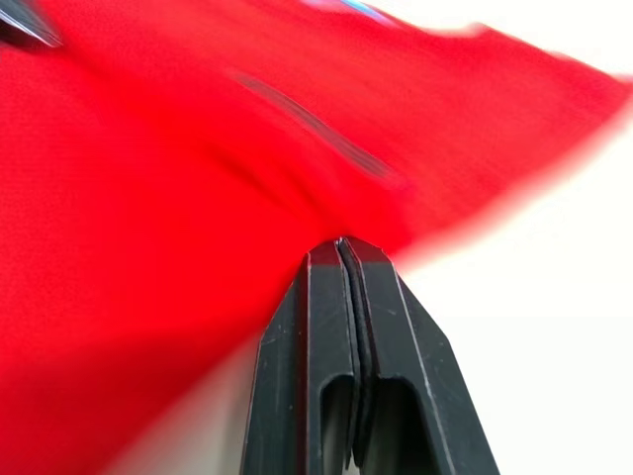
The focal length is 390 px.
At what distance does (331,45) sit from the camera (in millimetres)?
155

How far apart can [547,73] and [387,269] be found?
134 millimetres

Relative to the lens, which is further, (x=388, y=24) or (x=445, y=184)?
(x=388, y=24)

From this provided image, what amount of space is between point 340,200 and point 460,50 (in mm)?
106

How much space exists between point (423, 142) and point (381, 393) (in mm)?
91

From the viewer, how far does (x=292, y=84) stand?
13.3 centimetres

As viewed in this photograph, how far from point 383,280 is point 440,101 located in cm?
9.7

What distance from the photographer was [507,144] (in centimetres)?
13.3

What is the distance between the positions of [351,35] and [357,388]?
0.491 ft

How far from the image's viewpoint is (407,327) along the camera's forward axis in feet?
0.21

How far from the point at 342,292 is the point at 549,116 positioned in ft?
0.41

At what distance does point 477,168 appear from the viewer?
4.90 inches

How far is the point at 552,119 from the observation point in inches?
5.59

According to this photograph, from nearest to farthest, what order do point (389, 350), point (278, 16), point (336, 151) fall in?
1. point (389, 350)
2. point (336, 151)
3. point (278, 16)

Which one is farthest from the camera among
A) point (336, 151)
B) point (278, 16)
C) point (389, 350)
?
point (278, 16)

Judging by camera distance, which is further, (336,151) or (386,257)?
(336,151)

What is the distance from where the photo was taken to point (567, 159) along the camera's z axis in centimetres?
13.4

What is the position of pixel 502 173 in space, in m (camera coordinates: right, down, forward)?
(0.061, -0.020, 0.126)

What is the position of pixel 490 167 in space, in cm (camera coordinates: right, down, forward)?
(5.7, -2.2, 12.6)

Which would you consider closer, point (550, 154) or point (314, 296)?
point (314, 296)

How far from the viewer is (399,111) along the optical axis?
0.13 m

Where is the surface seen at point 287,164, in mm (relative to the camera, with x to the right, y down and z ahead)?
(-8, -19, 106)

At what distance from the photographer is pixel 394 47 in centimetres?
16.0
